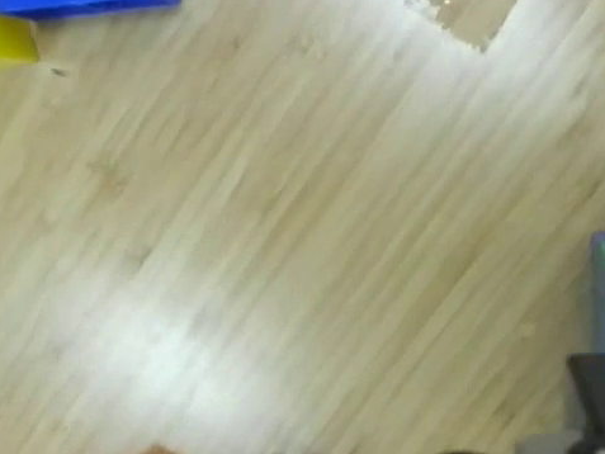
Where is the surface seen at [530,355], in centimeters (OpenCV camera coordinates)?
(9.5, 5.4, 37.9)

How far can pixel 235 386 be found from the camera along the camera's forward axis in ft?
1.357

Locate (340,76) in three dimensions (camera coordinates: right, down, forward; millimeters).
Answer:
(16, -60, 385)

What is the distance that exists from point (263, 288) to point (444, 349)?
0.081 m

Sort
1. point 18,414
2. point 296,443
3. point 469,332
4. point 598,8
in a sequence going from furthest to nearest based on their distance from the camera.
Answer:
point 18,414 → point 296,443 → point 469,332 → point 598,8

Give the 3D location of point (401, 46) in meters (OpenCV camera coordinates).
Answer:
(0.040, -0.072, 0.378)

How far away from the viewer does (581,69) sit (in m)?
0.361

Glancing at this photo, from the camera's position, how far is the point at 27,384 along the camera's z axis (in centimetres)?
43.8

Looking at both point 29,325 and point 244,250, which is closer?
point 244,250

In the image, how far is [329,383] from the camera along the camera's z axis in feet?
1.321

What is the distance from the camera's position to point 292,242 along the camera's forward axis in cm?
39.9

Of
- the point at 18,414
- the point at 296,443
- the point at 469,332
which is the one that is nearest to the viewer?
the point at 469,332

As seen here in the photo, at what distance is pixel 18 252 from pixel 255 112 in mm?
123

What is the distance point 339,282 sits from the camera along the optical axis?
0.396 m

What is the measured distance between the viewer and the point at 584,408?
0.141 m

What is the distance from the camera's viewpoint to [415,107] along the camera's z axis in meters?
0.379

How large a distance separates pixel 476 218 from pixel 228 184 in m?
0.104

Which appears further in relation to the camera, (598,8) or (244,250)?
(244,250)

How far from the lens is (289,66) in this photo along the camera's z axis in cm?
39.0

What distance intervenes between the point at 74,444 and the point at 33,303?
6.6 cm

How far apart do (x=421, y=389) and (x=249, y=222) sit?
102 millimetres

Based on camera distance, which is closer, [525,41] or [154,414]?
[525,41]

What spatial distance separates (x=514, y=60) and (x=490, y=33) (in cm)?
1.4
